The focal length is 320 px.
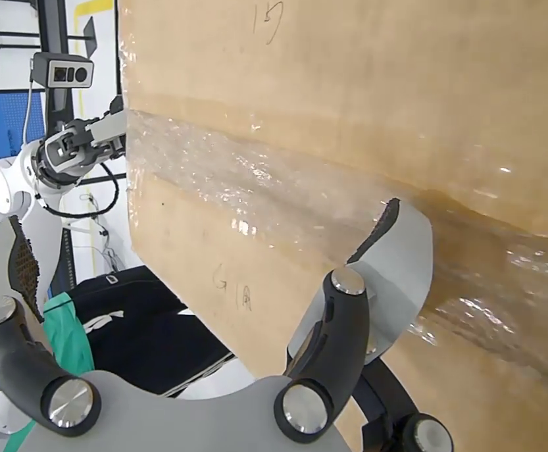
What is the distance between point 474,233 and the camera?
0.11m

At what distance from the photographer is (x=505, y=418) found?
0.12 m

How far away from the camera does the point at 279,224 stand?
0.17 meters

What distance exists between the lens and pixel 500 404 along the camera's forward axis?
0.383ft

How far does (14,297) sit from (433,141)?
5.06 inches

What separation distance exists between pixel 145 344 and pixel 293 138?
0.76 meters

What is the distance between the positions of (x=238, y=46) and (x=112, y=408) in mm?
149

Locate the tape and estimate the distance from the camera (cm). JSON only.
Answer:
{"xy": [254, 180], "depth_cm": 16.7}

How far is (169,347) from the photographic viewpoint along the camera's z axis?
30.79 inches

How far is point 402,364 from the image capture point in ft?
0.45

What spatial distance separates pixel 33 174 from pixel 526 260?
0.43m

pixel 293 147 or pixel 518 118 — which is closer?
pixel 518 118

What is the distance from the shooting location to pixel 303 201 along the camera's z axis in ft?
0.49

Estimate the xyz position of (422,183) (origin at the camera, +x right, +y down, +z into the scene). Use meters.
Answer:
(0.046, -0.013, 0.112)

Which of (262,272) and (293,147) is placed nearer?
(293,147)

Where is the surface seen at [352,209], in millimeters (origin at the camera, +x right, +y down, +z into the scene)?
(29, -6, 134)

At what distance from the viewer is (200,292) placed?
0.23m

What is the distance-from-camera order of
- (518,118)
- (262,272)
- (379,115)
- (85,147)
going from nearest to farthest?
1. (518,118)
2. (379,115)
3. (262,272)
4. (85,147)

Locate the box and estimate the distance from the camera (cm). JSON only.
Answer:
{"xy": [388, 17], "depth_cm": 10.0}
